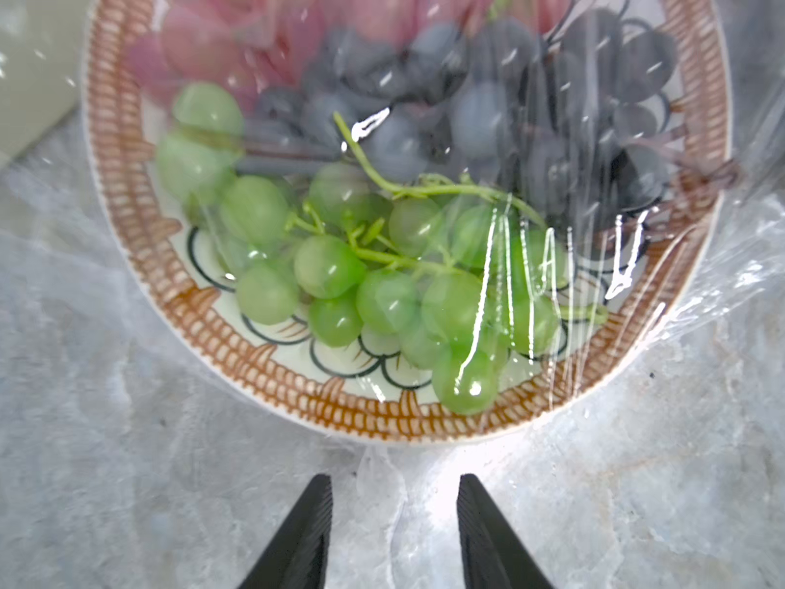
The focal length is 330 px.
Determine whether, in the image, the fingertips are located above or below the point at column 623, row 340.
below
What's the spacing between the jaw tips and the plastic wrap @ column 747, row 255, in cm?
17.4
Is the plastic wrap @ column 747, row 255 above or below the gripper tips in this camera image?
above
